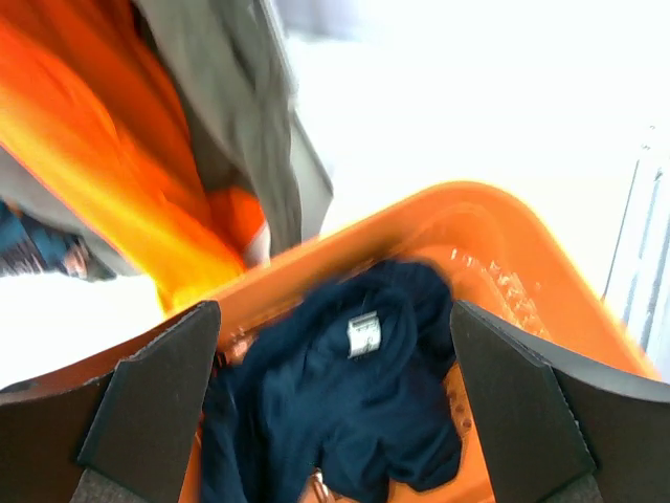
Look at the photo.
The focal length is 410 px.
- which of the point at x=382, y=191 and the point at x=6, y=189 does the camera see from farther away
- the point at x=382, y=191
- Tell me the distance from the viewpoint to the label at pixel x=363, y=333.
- around 37.9 centimeters
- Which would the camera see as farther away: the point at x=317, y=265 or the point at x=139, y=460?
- the point at x=317, y=265
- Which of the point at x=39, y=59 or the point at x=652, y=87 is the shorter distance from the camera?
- the point at x=39, y=59
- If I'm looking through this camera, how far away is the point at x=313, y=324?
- around 39.4 centimeters
